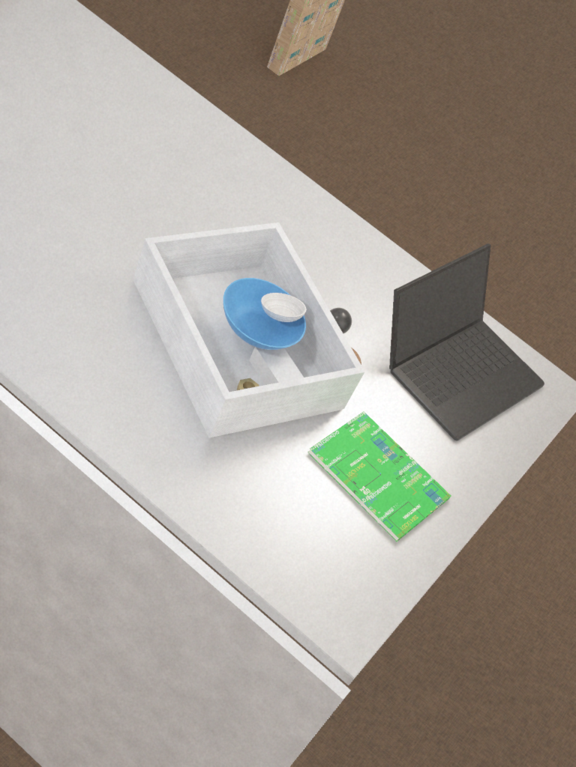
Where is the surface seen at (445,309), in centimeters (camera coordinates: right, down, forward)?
(32.9, -15.5, 250.5)

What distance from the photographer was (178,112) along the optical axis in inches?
109.41

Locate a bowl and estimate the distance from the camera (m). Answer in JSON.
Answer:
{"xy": [283, 307], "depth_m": 2.377}

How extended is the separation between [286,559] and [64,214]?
881mm

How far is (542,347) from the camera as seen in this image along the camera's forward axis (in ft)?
12.71

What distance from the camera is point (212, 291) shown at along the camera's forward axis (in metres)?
2.45

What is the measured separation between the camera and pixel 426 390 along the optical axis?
2445mm

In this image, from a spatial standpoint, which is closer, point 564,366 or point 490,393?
point 490,393

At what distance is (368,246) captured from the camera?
268.6 centimetres

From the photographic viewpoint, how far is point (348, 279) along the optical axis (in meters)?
2.60

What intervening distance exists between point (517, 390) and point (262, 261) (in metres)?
0.61

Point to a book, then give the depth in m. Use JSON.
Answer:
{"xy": [379, 475], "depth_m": 2.271}

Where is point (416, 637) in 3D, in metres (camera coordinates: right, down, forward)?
(0.328, 0.648, 3.050)

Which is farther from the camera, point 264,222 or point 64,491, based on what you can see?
point 264,222

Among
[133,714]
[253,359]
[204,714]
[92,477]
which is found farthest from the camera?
[253,359]

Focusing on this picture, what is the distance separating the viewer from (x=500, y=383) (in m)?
2.52

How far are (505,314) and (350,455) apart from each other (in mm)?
1783

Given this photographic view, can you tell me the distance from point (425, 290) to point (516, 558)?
3.810ft

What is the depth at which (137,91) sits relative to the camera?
109.51 inches
